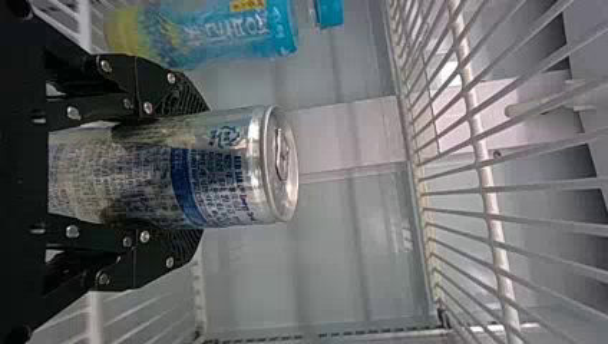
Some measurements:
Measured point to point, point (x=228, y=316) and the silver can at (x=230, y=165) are three hundred thirty-two millimetres apart.
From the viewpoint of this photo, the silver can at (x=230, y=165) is one hundred twenty-seven millimetres away.
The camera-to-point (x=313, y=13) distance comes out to two hundred seventy-eight millimetres.
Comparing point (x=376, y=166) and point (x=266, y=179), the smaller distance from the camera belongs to point (x=266, y=179).
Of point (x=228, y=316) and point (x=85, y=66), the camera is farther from point (x=228, y=316).
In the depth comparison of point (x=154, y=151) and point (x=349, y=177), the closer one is point (x=154, y=151).
